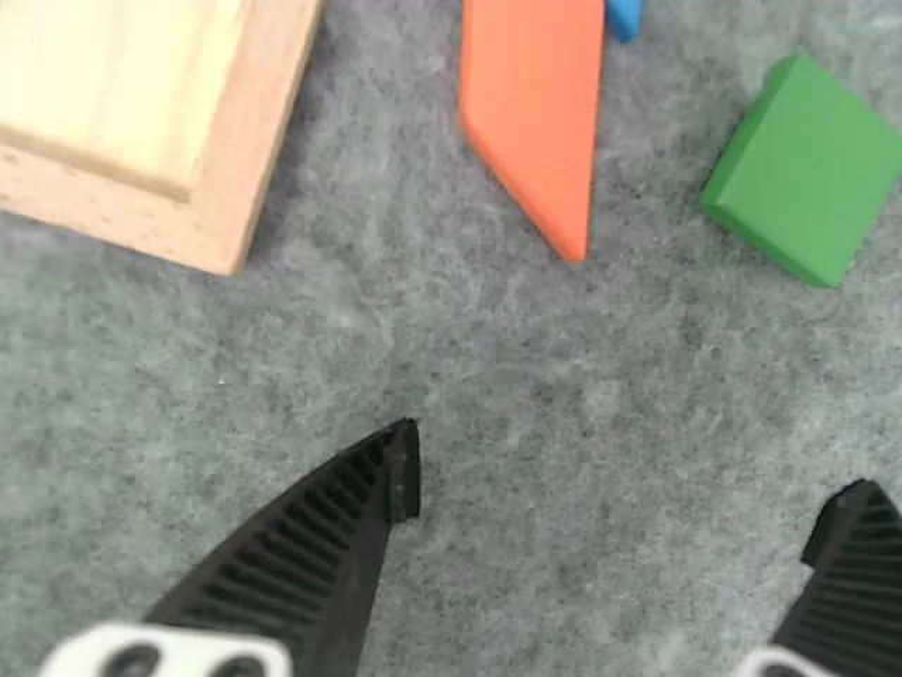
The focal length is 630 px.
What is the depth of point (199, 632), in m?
0.076
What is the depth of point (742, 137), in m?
0.131
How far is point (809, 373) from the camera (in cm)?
15.1
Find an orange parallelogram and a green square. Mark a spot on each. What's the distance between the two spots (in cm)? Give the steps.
Orange parallelogram: pixel (536, 114), depth ≈ 11.7 cm
Green square: pixel (805, 169), depth ≈ 13.2 cm
Offset in the image plane ≈ 5.7 cm
Depth offset = 13.2 − 11.7 = 1.5 cm
Distance = √(offset in the image plane² + depth offset²) = √(5.7² + 1.5²) = 5.9 cm
